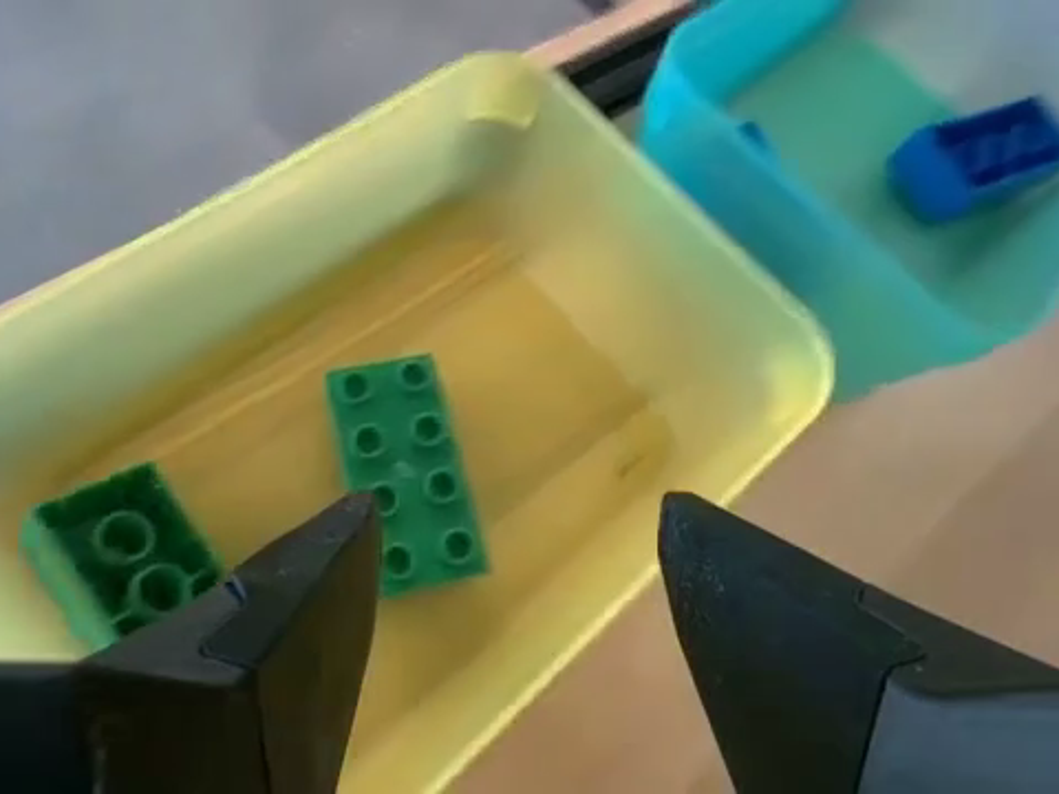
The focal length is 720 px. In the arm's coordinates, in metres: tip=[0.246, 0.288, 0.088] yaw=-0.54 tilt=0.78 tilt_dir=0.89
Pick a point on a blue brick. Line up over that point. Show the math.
Blue brick: pixel (982, 162)
Where the gripper would land: (460, 615)
Gap right in the image ≈ 0.192 m
Gap up in the image ≈ 0.162 m
Image right, in the arm's axes = (cos(yaw), sin(yaw)) = (cos(-0.54), sin(-0.54)) = (0.858, -0.514)
Image up, in the arm's axes = (-sin(yaw), cos(yaw)) = (0.514, 0.858)
Move = gap right × image right + gap up × image up = 0.192 × (0.858, -0.514) + 0.162 × (0.514, 0.858) = (0.248, 0.040) m
New position = tip + move = (0.246, 0.288) + (0.248, 0.040) = (0.494, 0.328) m
Distance to move = √(0.248² + 0.040²) = 0.251 m
Lined up before moving (within 0.02 m)? 0.251 ≥ 0.02, so no
